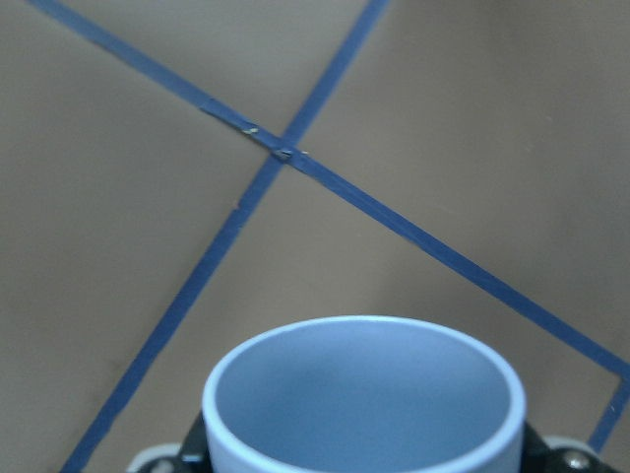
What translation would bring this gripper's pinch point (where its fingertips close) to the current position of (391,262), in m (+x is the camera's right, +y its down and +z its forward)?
(0.031, -0.044, 0.102)

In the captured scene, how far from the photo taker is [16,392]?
0.23 m

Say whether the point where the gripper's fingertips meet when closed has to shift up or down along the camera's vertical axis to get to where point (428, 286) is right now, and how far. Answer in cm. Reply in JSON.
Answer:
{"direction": "up", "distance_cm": 3.0}

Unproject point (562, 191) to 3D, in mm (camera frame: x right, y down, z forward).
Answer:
(150, -28, 278)

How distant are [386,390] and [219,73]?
0.20 m

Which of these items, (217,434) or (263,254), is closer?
(217,434)

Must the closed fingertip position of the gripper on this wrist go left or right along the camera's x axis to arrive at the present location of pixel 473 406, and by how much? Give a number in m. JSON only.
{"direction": "right", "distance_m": 0.034}

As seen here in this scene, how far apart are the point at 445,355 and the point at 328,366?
0.126 feet

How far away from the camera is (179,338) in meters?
0.25

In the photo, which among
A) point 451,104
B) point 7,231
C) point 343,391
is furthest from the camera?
point 451,104

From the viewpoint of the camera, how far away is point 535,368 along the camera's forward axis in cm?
26.9

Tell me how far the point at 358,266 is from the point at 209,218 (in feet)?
0.29

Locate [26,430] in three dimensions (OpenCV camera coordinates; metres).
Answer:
(-0.149, 0.099, 0.234)

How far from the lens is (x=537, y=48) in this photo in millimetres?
281

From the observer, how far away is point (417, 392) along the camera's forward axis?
0.14m

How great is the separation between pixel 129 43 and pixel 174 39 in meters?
0.02

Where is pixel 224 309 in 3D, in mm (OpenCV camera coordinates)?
(-50, 39, 249)

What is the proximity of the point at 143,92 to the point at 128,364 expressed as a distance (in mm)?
147

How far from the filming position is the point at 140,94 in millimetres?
250

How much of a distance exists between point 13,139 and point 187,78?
0.318 feet

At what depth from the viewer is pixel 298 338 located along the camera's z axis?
0.15 metres

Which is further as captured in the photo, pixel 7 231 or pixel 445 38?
pixel 445 38

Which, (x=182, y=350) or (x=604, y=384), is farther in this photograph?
(x=604, y=384)

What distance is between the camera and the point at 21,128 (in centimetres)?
24.2

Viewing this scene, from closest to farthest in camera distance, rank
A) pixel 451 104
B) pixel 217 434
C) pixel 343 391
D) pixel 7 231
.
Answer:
pixel 217 434 < pixel 343 391 < pixel 7 231 < pixel 451 104

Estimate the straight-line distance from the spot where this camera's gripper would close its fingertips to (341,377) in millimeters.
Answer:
20

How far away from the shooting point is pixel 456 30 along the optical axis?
0.28m
